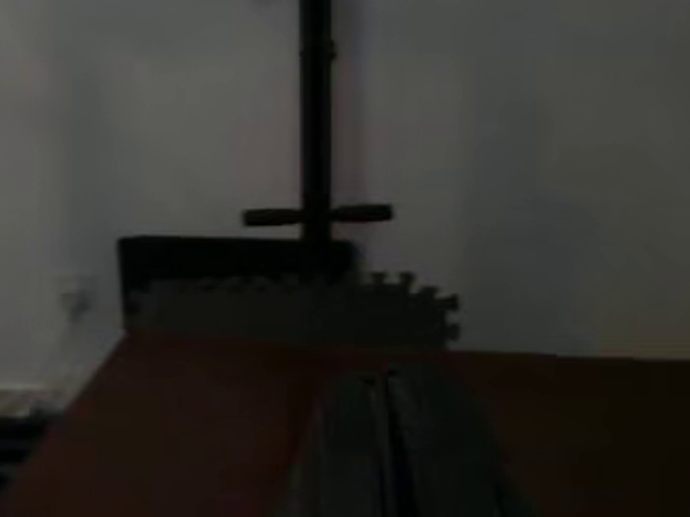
camera-to-point column 342, row 408 distance:
0.096 meters.
camera-to-point column 313, row 435 distance:
0.100 meters.
camera-to-point column 357, row 435 distance:
0.093 meters.
camera-to-point column 239, row 448 distance:
0.519 meters.
camera-to-point column 321, row 74 distance:
1.375 meters.
camera-to-point column 446, row 501 distance:
0.080 meters.
3D distance between point column 357, row 435 and point column 239, row 448:
0.442 meters.
